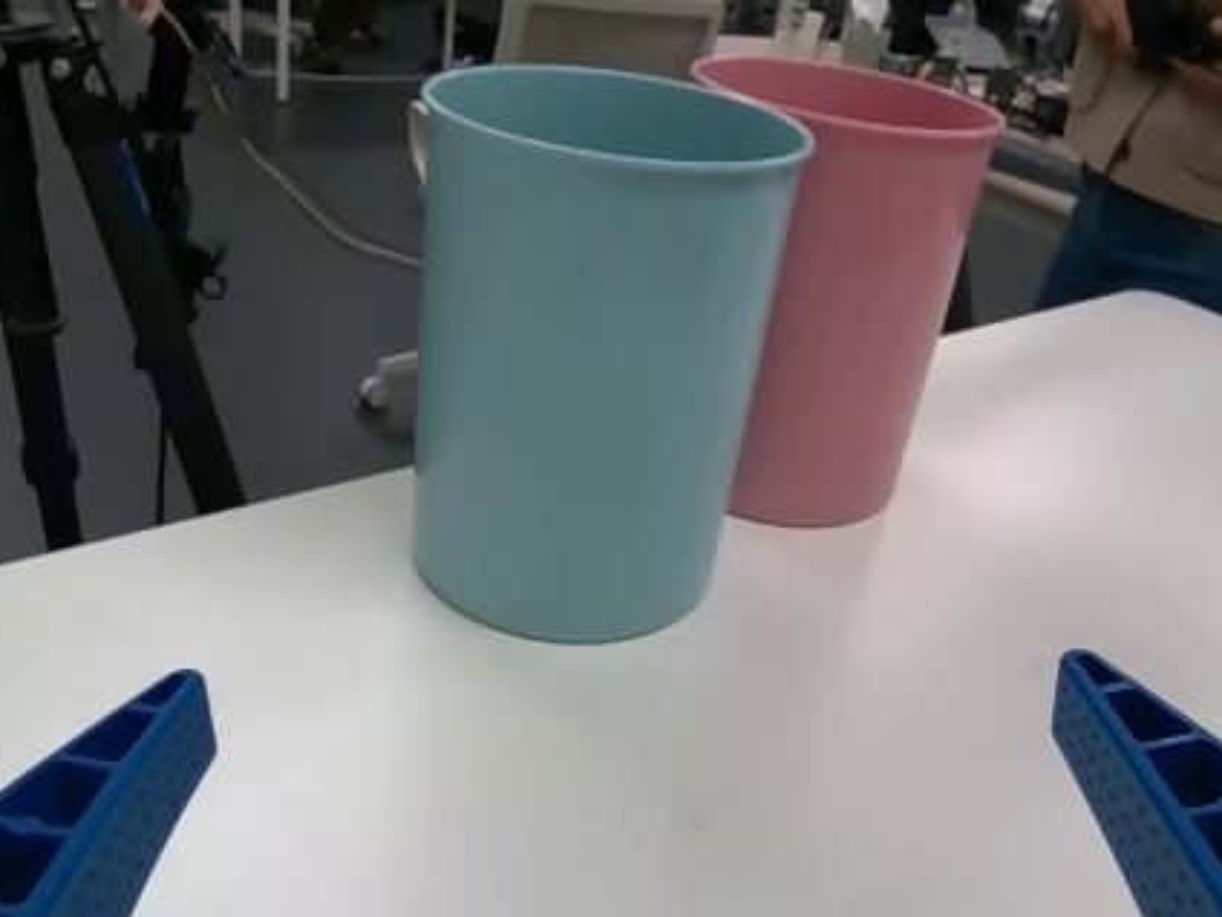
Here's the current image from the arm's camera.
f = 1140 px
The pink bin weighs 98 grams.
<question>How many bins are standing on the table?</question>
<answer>Two bins</answer>
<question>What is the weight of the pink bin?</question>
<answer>The pink bin weighs 98 grams.</answer>
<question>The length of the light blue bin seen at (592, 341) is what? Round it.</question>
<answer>25 centimetres</answer>
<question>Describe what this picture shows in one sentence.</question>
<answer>A blue-green bin and a pink bin stand on a white table in a cluttered room, with two blue gripper fingers at the bottom corners of the view.</answer>
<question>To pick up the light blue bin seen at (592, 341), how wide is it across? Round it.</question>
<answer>13 centimetres</answer>
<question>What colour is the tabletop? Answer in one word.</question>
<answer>White</answer>
